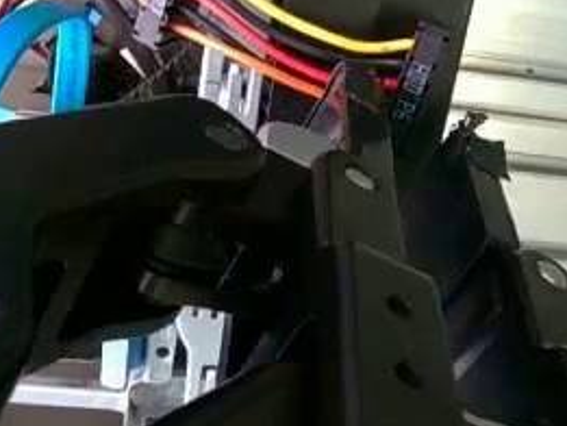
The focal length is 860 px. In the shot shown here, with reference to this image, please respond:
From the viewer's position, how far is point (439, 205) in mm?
153

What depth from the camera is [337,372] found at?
82 millimetres

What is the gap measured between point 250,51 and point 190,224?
6.4cm

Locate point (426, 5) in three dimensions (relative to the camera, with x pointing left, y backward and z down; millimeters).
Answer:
(-28, -164, -40)

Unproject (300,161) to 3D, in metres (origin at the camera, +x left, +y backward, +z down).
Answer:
(-0.003, -0.123, -0.007)

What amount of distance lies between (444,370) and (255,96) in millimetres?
98

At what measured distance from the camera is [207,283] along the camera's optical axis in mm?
112

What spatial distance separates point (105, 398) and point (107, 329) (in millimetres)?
116

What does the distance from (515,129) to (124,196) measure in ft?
0.975

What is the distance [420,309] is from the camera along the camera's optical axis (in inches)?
3.69

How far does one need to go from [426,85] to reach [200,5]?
44 millimetres

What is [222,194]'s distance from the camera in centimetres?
11.1

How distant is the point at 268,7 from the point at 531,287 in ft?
0.236

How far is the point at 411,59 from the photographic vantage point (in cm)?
15.5

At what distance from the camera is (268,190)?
116 millimetres

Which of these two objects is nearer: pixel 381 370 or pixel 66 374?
pixel 381 370

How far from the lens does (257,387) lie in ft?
0.274

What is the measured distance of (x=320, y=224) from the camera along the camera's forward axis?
4.15 inches

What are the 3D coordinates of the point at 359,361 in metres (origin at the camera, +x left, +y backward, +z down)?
(-0.007, -0.082, 0.014)
